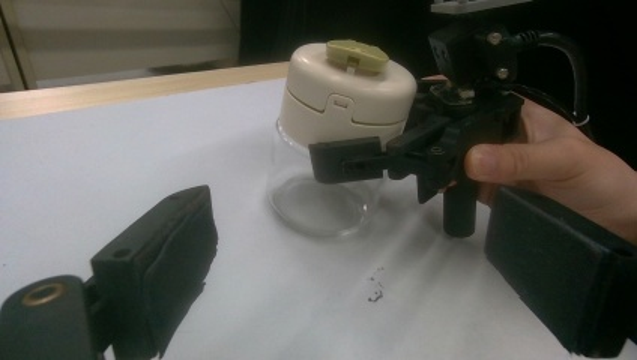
width of the cream lid at (346, 83):
5cm.
max dimension of the cream lid at (346, 83):
8cm.
